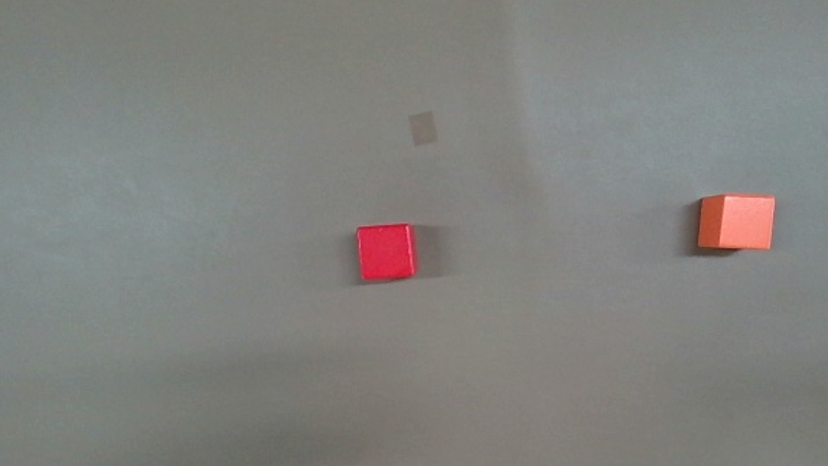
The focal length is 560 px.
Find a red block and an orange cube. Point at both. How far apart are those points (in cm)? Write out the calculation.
Red block: pixel (385, 244), depth ≈ 51.3 cm
Orange cube: pixel (737, 221), depth ≈ 51.0 cm
Offset across the image ≈ 32.3 cm
Depth offset = 51.3 − 51.0 = 0.3 cm
Distance = √(offset across the image² + depth offset²) = √(32.3² + 0.3²) = 32.3 cm
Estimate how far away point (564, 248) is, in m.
0.555
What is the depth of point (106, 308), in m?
0.561
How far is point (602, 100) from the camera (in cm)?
53.6
